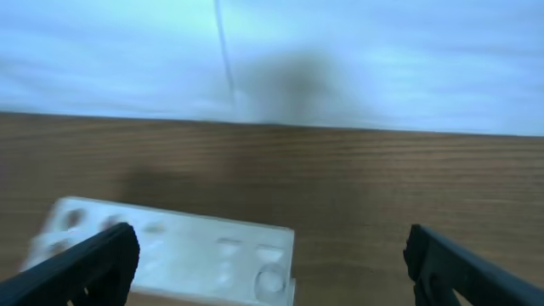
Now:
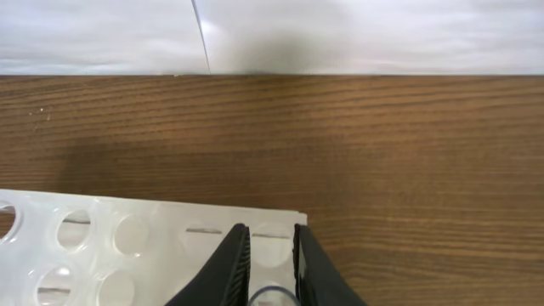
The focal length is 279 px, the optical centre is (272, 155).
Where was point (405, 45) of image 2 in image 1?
[383, 111]
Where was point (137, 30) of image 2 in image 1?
[188, 94]
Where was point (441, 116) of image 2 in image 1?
[412, 164]
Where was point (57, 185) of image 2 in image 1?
[121, 201]
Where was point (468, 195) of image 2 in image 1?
[429, 227]
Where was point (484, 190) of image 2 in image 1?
[441, 224]
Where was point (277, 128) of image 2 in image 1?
[285, 167]
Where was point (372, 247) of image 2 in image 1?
[351, 262]
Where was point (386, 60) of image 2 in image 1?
[370, 120]
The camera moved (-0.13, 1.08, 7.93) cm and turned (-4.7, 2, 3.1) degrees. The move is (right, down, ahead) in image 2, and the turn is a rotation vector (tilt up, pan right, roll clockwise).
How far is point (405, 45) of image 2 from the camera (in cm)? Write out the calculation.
Match in image 1: (383, 111)
Lens distortion: small
With the camera's turn undone = (383, 111) rotated by (4.7, -2, -3.1) degrees = (371, 82)
Disparity in y = 82 − 45 = 37 px
Pixels from centre = 82 − 155 = -73 px
Depth = (focal length × move down − pixels from centre × move ahead) ÷ disparity = (279 × 1.08 − (-73) × 7.93) ÷ 37 = (301.32 − (-578.89)) ÷ 37 = 880.21 ÷ 37 = 23.8 cm
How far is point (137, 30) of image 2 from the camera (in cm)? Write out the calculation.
Match in image 1: (188, 94)
Lens distortion: small
With the camera's turn undone = (188, 94) rotated by (4.7, -2, -3.1) degrees = (171, 74)
Disparity in y = 74 − 30 = 44 px
Pixels from centre = 74 − 155 = -81 px
Depth = (focal length × move down − pixels from centre × move ahead) ÷ disparity = (279 × 1.08 − (-81) × 7.93) ÷ 44 = (301.32 − (-642.33)) ÷ 44 = 943.65 ÷ 44 = 21.4 cm
